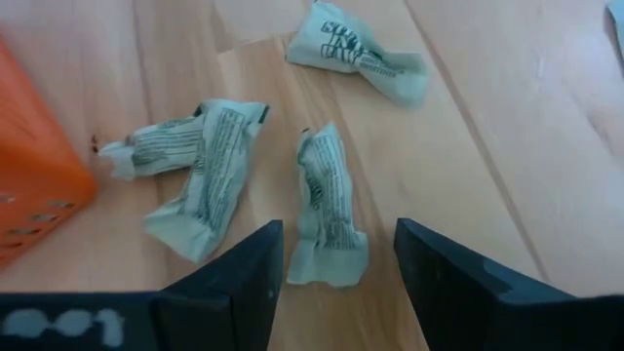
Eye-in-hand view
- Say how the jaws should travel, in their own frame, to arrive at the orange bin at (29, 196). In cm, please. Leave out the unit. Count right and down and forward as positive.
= [-9.4, -1.9, -1.2]
